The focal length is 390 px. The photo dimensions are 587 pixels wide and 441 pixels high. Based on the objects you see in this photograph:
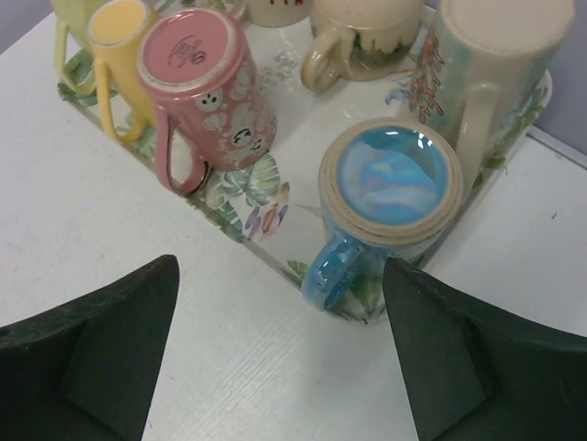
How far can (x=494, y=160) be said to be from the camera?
0.325 metres

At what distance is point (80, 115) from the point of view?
42.5 cm

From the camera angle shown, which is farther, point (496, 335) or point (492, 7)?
point (492, 7)

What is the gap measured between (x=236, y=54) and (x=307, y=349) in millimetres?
227

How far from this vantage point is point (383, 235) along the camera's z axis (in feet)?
0.708

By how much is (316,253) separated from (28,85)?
40.6 cm

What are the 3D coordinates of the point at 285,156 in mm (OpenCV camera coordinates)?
(-8, -60, 363)

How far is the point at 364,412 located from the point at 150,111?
0.321 metres

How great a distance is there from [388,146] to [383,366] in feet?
0.557

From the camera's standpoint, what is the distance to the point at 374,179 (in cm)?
22.5

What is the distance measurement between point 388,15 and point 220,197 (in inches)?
8.29

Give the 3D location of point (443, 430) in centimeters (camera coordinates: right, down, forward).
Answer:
(3.7, 5.3, 9.7)

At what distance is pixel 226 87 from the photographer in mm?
269

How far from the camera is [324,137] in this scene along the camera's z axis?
1.193 ft

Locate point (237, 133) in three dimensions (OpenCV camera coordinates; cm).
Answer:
(-4.6, -7.1, 31.4)

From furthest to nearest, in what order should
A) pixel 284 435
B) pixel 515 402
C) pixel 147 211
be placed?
pixel 147 211, pixel 284 435, pixel 515 402

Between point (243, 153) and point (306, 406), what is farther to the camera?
point (243, 153)

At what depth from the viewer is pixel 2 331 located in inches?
3.01

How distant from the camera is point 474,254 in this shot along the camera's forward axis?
1.031ft

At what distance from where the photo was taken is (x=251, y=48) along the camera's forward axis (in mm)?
415

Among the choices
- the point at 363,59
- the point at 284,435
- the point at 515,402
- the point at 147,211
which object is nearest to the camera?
the point at 515,402

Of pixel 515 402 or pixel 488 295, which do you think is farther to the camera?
pixel 488 295

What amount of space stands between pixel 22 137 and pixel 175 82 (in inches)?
10.94
